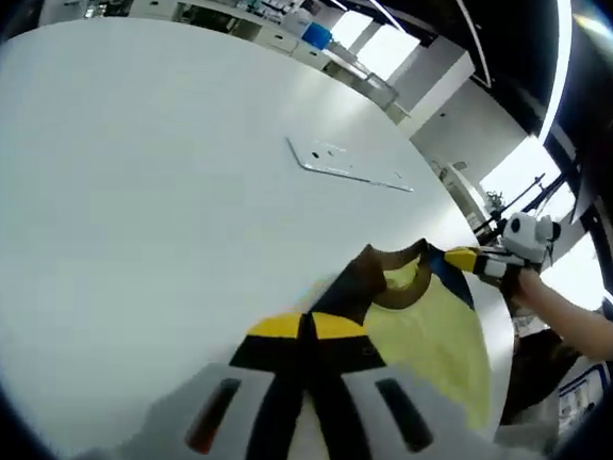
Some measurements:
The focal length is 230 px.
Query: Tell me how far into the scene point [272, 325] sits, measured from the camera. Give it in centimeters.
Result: 9.9 cm
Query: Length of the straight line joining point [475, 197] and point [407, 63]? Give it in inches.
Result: 156.0 in
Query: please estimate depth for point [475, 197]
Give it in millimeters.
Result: 1913 mm
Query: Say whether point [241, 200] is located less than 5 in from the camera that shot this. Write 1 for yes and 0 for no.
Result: 0
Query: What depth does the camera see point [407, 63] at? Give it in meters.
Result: 3.728 m
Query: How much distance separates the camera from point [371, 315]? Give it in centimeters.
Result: 16.2 cm
